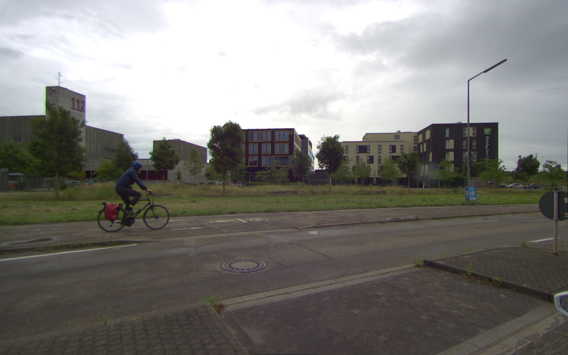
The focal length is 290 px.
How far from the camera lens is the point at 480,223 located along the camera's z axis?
10891 millimetres

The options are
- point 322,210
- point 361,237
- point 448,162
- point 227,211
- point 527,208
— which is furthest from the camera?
point 448,162

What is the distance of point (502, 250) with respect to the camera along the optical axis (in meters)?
6.14

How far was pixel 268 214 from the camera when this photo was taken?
12.4 metres

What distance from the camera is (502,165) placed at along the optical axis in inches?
2109

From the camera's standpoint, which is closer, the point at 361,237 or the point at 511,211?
the point at 361,237

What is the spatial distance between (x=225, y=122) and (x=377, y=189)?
65.5ft

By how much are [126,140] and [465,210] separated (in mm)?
46758

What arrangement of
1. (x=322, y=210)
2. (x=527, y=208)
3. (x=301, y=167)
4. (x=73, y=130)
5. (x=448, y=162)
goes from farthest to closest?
(x=448, y=162)
(x=301, y=167)
(x=73, y=130)
(x=527, y=208)
(x=322, y=210)

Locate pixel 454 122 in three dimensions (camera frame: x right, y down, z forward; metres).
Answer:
(43.59, -14.08, 75.37)

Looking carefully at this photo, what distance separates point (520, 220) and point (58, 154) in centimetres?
2827

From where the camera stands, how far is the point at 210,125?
27.4 meters

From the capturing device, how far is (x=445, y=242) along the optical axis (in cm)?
753

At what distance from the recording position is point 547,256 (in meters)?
5.77

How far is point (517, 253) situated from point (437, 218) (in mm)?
6718

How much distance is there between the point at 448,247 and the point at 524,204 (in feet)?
51.3

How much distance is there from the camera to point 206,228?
9.01 m

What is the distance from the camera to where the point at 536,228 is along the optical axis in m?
9.80

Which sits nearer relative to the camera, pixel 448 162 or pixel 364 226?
pixel 364 226

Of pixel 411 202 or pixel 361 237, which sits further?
pixel 411 202

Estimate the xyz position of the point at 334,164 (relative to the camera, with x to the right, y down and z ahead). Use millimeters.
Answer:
(5475, -1624, 33173)

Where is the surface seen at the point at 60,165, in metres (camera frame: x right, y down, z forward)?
(-16.41, -1.01, 21.19)

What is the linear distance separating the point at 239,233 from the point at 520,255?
6680 mm
